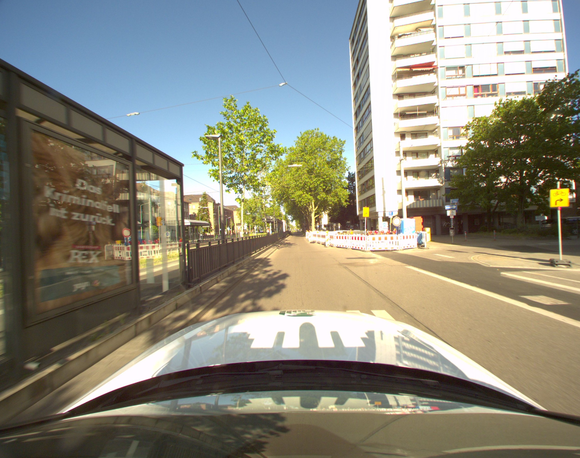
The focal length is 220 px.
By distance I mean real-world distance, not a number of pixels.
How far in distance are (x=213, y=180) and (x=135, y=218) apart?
8.37 metres

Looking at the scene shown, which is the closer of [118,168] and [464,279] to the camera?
[118,168]

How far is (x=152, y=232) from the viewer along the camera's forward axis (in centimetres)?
5513

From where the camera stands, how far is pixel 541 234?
17.8 m

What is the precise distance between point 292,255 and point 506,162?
65.3 ft

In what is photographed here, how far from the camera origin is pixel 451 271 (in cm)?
743

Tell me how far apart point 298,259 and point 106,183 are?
912cm

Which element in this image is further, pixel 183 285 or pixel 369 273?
pixel 369 273

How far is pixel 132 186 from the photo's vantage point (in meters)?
3.25

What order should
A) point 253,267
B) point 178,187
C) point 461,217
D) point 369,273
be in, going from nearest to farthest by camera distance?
point 178,187 < point 369,273 < point 253,267 < point 461,217

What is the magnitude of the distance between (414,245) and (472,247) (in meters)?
3.45

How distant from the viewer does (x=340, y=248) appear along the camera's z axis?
16884 millimetres

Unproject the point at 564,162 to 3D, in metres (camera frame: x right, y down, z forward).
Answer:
(22.22, -5.33, 17.83)

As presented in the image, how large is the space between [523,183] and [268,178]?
23.9 metres

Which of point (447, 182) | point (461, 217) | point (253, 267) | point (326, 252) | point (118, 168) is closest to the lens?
point (118, 168)

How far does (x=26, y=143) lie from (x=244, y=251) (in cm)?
803

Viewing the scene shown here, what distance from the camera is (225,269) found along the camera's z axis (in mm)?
6841

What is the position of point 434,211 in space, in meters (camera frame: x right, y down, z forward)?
(19.96, -2.26, 30.86)

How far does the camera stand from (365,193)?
3653 cm

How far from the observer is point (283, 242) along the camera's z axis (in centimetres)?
2533

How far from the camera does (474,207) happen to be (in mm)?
24036

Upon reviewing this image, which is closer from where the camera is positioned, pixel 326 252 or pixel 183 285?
pixel 183 285

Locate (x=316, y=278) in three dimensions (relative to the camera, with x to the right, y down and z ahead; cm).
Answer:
(68, 155, 668)
